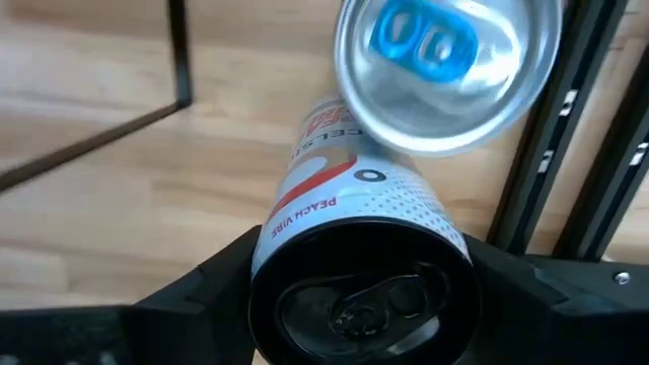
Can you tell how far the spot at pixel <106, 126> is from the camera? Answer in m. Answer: From the viewpoint of this photo, the spot at pixel <106, 126> is 0.227 metres away.
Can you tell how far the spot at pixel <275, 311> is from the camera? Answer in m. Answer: From the viewpoint of this photo, the spot at pixel <275, 311> is 0.073 metres away.
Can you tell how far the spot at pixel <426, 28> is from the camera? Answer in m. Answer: From the viewpoint of this photo, the spot at pixel <426, 28> is 0.074 metres away.
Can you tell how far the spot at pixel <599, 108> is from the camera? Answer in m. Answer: From the viewpoint of this photo, the spot at pixel <599, 108> is 0.209 metres away.
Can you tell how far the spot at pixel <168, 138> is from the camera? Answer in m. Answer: From the viewpoint of this photo, the spot at pixel <168, 138> is 0.230 metres away.
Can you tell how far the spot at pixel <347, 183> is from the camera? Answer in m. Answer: From the viewpoint of this photo, the spot at pixel <347, 183> is 0.082 metres away.
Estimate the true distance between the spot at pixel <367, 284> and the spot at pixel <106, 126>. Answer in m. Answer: The spot at pixel <367, 284> and the spot at pixel <106, 126> sit about 0.234 metres from each other.
